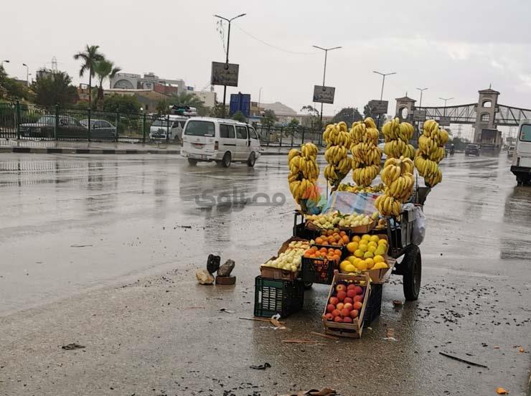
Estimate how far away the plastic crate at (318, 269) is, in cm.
573.0
